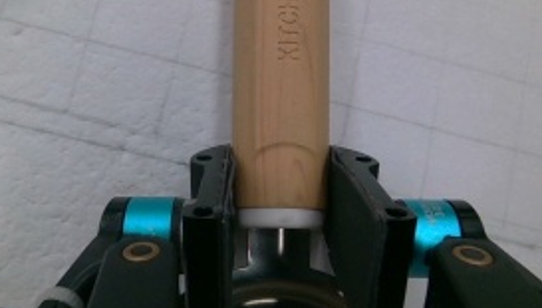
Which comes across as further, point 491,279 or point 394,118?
point 394,118

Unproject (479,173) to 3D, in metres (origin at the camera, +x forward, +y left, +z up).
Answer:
(0.119, -0.055, -0.005)

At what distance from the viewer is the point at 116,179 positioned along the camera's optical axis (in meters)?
0.104

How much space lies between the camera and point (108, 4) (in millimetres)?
110

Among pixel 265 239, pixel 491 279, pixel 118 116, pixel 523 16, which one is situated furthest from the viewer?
pixel 523 16

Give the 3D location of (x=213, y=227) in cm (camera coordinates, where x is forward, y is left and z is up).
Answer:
(6.5, 0.9, -1.1)

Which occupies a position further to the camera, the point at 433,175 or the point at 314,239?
the point at 433,175

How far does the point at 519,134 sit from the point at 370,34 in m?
0.049

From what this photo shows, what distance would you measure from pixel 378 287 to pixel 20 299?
0.083 m

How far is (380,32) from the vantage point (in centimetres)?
12.1

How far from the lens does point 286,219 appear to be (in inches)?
3.13

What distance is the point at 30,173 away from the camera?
101mm

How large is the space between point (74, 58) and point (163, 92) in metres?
0.025

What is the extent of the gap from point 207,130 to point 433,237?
0.060m

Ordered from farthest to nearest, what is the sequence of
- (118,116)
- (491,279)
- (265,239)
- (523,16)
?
(523,16) > (118,116) > (265,239) > (491,279)

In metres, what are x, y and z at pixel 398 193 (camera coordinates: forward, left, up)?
(0.115, -0.033, -0.010)

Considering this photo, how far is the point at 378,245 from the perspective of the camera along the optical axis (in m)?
0.066

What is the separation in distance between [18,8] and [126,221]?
73 mm

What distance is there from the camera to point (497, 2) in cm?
12.7

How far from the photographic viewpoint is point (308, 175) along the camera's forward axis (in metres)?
0.081

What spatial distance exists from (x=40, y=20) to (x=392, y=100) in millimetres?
95

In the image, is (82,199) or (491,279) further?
(82,199)

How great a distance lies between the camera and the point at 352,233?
0.244 ft
